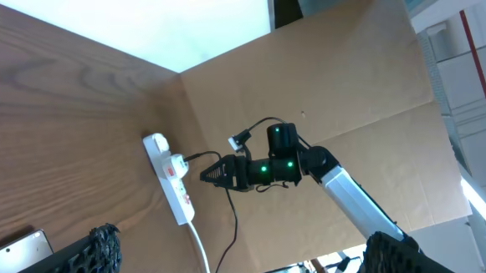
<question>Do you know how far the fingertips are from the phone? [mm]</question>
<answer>About 281 millimetres.</answer>
